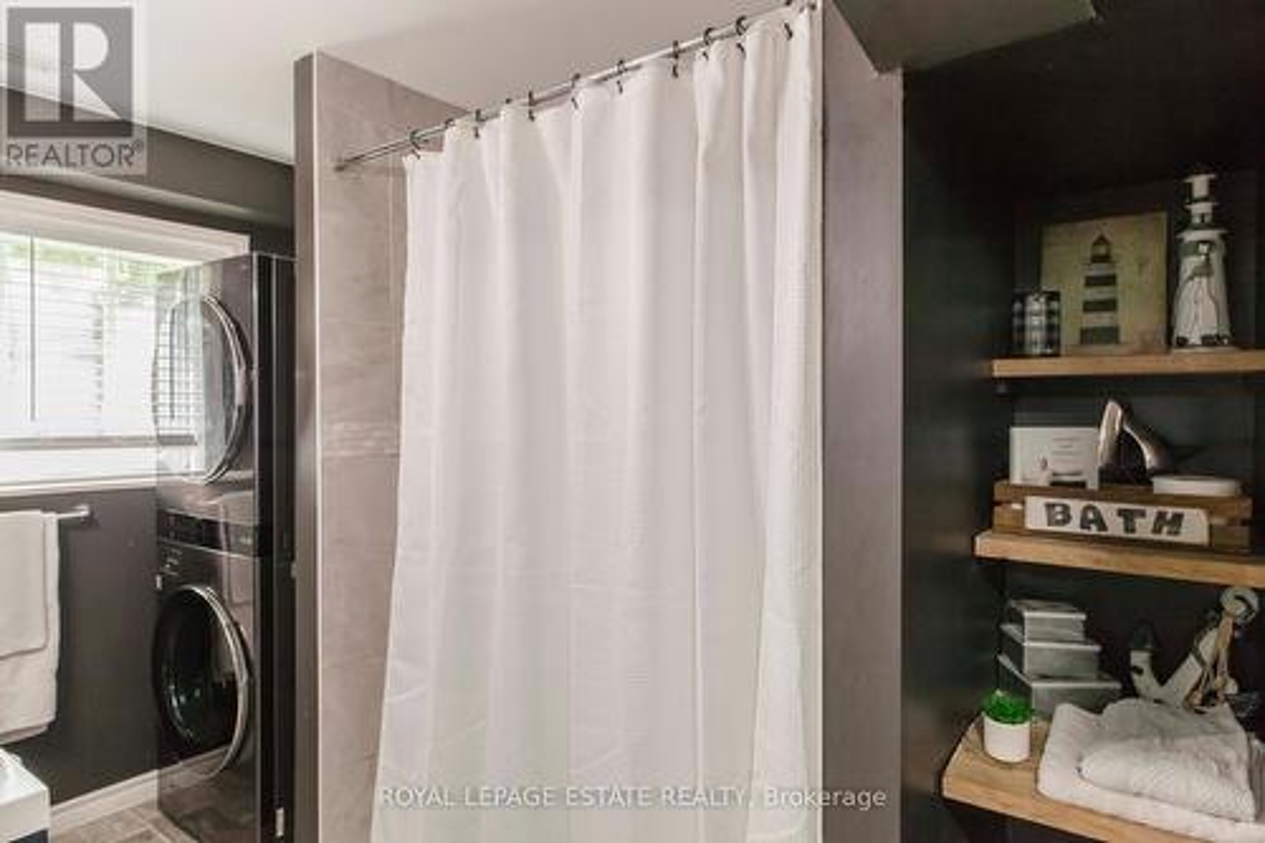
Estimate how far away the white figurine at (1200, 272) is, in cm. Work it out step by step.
Opposite edges: (1193, 174), (1202, 348)
True size ≈ 30.1 cm
Size in pixels = √((1202 - 1193)² + (348 - 174)²) = 174 px
Focal length ≈ 690 px
Depth = focal length · true size / size in pixels = 690 · 30.1 / 174 = 119.4 cm
